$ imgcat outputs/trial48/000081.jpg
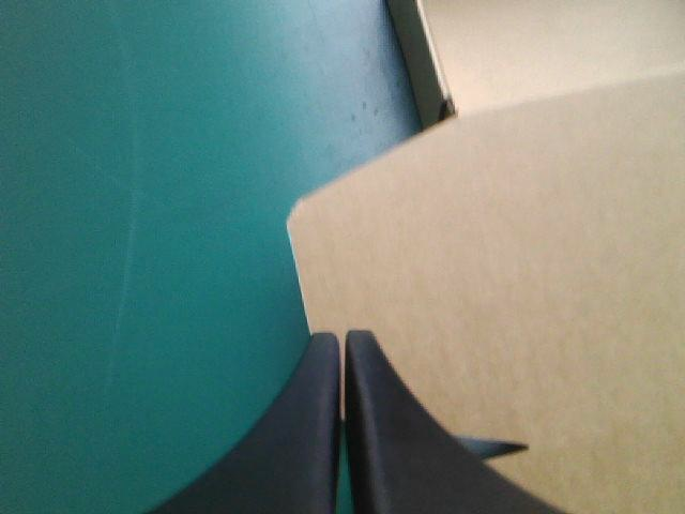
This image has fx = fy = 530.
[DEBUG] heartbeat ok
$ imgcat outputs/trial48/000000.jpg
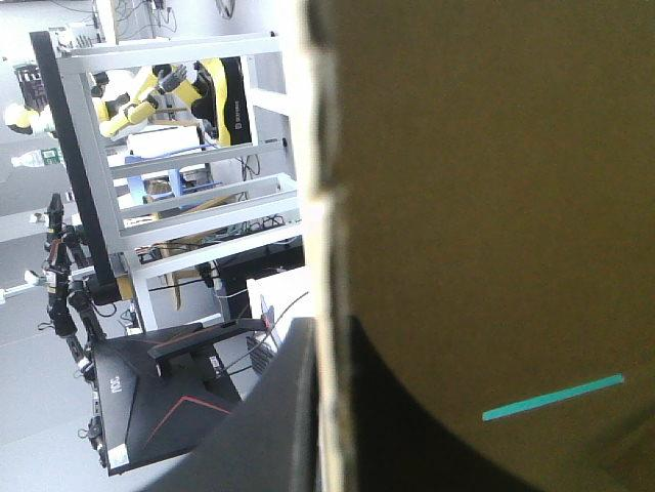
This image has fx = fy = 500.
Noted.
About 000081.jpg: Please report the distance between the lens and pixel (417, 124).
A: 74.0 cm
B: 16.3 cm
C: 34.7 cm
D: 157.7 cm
C
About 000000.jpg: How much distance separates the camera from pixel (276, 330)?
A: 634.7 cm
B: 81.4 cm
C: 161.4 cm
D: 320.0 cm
C
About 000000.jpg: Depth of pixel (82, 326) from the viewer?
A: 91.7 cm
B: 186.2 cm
B
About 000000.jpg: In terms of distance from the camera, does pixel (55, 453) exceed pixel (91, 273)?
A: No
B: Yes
B
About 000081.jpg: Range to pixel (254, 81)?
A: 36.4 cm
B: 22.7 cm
A
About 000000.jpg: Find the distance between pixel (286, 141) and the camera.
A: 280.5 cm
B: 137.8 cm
A
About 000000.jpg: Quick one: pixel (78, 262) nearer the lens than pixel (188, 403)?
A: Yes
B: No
B
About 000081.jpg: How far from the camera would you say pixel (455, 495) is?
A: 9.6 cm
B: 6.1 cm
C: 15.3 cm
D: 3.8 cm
B
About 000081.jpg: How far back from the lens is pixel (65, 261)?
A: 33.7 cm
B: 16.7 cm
A
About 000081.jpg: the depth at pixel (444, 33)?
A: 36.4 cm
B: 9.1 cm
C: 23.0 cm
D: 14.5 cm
A
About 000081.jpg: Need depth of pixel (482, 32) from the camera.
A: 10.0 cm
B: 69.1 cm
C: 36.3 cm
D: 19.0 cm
C
